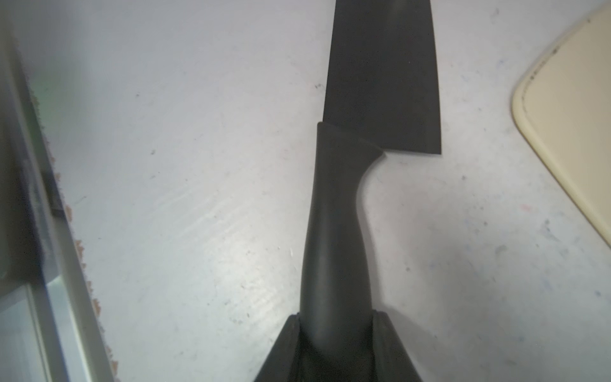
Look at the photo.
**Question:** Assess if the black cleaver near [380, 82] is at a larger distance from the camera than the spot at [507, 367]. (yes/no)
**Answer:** Yes

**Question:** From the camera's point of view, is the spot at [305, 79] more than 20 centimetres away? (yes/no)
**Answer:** No

